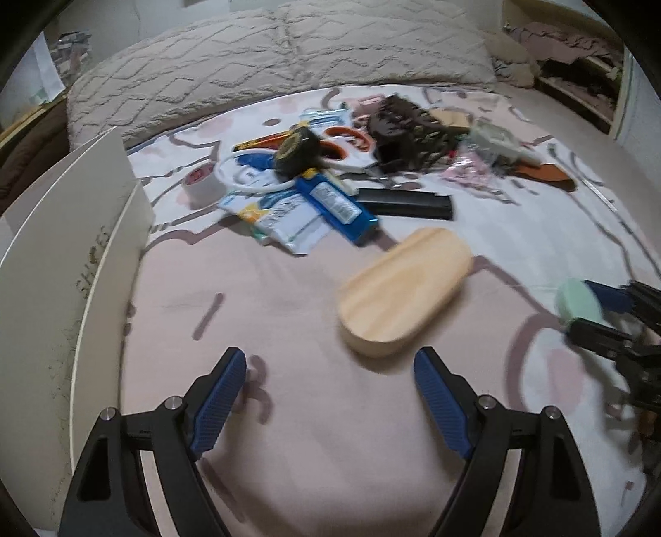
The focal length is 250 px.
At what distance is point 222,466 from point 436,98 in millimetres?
532

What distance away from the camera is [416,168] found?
21.2 centimetres

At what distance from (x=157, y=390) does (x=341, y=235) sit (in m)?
0.158

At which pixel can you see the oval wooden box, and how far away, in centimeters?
(405,289), 11.5 centimeters

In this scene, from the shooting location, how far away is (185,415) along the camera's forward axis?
0.216 feet

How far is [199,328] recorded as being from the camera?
142mm

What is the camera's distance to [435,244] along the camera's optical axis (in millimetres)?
129

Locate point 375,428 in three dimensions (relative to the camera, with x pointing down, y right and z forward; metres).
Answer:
(0.066, 0.022, 0.101)

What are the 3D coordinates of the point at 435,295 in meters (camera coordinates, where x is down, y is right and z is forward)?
(0.006, 0.051, 0.113)

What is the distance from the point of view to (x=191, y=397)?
0.074 m

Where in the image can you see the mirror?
[578, 302]

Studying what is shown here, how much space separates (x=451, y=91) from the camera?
1.127ft

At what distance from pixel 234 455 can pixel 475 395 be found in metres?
0.109

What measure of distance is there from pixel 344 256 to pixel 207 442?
0.129 meters

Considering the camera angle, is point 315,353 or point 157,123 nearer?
point 315,353

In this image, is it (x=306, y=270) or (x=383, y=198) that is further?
(x=383, y=198)

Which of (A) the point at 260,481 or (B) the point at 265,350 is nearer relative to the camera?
(A) the point at 260,481

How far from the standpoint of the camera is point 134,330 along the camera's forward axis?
14.6 cm

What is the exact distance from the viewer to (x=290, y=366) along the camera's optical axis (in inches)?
4.86
